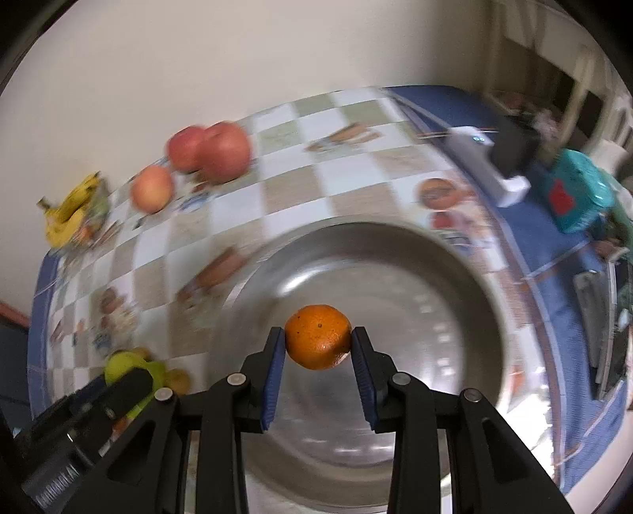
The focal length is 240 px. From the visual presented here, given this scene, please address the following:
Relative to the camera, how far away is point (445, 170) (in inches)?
8.86

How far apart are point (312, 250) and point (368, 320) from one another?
7.5 centimetres

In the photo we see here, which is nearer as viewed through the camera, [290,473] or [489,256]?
[290,473]

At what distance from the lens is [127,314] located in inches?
9.44

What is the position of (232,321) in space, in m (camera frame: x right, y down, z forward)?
(-0.067, 0.040, 0.187)

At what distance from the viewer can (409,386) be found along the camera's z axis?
72 mm

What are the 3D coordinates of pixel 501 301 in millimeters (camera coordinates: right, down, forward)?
(170, 27, 173)

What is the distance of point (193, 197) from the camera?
0.959 feet

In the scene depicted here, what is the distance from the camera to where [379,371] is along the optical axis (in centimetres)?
8.3

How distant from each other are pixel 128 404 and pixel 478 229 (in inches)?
11.98

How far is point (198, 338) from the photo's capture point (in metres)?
0.213

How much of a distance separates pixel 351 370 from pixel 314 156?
0.244 meters

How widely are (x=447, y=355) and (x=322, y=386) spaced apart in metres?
0.105

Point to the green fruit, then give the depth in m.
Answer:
(127, 366), 0.108 m

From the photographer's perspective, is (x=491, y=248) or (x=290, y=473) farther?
(x=491, y=248)

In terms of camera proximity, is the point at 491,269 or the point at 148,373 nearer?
the point at 148,373

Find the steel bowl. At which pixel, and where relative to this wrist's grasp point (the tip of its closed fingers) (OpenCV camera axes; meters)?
(467, 285), offset (0.119, -0.026, 0.036)

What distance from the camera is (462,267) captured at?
16.6cm

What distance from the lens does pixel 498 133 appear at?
0.166 meters

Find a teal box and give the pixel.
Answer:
(576, 196)
